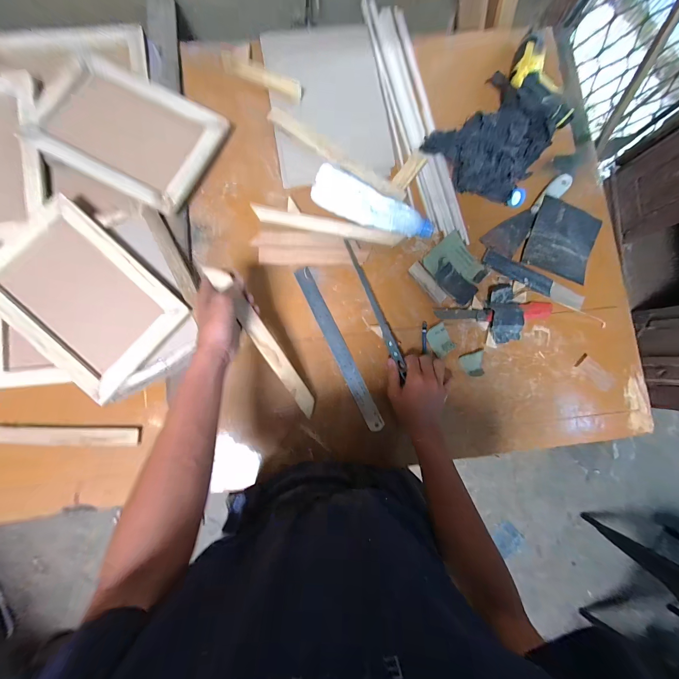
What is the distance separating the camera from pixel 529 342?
55.0 cm

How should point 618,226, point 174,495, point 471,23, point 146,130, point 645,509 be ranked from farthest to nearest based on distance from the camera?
1. point 645,509
2. point 618,226
3. point 471,23
4. point 146,130
5. point 174,495

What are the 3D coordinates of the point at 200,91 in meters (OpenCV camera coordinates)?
(-0.263, -0.470, 0.550)

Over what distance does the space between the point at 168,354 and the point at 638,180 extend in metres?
1.745

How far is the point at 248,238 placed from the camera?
53.1cm

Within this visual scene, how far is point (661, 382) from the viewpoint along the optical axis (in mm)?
924

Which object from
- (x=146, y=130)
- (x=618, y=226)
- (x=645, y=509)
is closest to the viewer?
(x=146, y=130)

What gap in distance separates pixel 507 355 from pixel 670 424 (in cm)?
151.3

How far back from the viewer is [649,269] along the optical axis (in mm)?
1122

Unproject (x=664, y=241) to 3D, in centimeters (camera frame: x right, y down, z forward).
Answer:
(120.4, -36.4, 107.4)

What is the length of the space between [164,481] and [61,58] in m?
0.784

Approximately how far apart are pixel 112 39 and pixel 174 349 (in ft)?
1.934

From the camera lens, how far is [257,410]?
509 mm

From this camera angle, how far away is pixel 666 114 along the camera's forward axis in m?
1.126

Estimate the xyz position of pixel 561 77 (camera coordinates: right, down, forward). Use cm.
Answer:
(45.8, -54.0, 59.8)

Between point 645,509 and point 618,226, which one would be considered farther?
point 645,509

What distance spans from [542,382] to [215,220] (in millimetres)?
683

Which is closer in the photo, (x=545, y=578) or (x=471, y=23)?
(x=471, y=23)

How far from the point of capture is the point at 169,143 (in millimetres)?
533

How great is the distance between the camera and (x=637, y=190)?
45.40 inches

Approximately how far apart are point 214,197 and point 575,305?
709mm

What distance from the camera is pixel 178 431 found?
1.046 feet

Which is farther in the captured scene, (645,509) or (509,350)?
(645,509)
